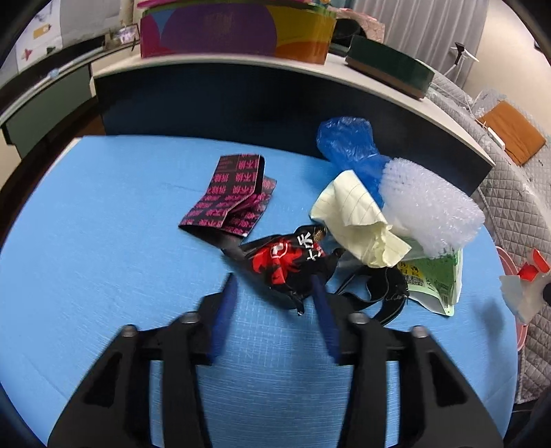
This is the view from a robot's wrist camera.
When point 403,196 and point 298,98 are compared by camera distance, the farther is point 298,98.
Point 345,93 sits 0.17 m from the camera.
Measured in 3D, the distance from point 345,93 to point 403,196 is 0.12 m.
